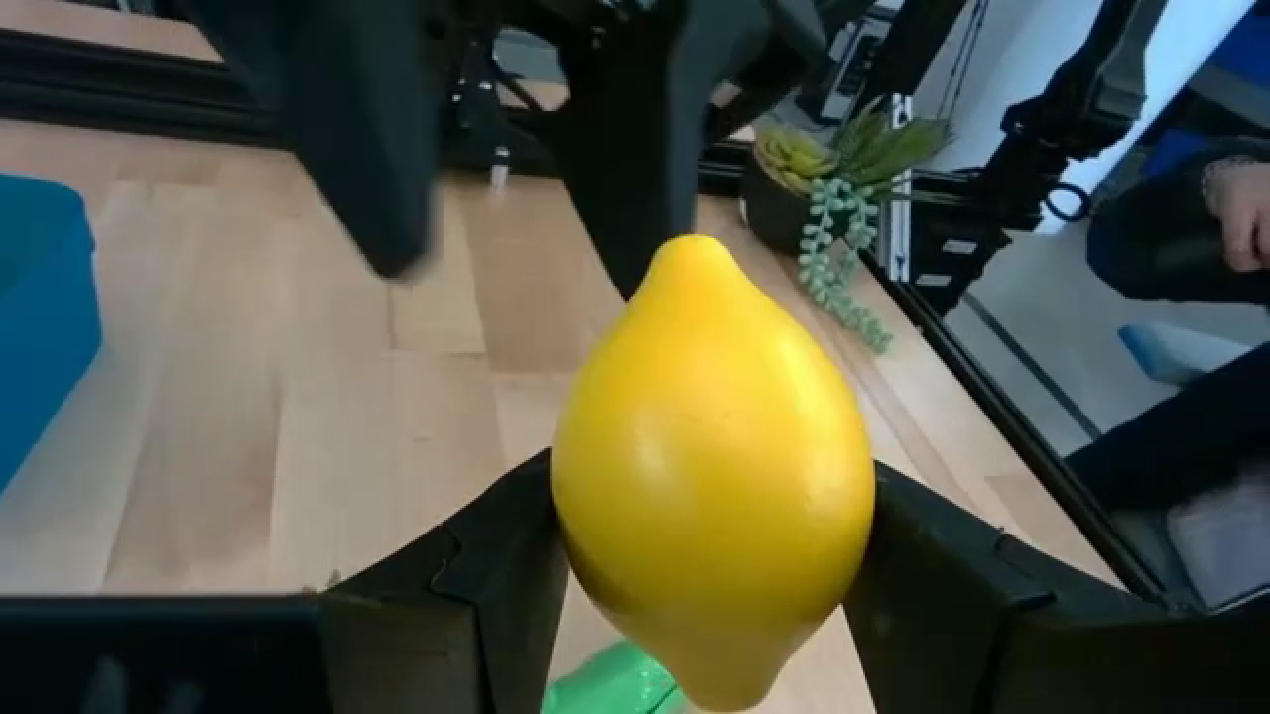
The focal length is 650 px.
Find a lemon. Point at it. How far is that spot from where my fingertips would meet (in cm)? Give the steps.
Where the fingertips would meet: pixel (700, 475), depth ≈ 11.0 cm
Lemon: pixel (709, 467), depth ≈ 7.4 cm
Ahead = object depth - fingertip depth = 7.4 - 11.0 = -3.6 cm
Right of the fingertips ≈ -0.2 cm
Down from the fingertips ≈ -0.7 cm
Distance = √(ahead² + right² + down²) = √((-3.6)² + (-0.2)² + (-0.7)²) = 3.7 cm
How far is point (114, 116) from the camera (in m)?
0.38
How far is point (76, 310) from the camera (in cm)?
24.8
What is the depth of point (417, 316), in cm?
34.5
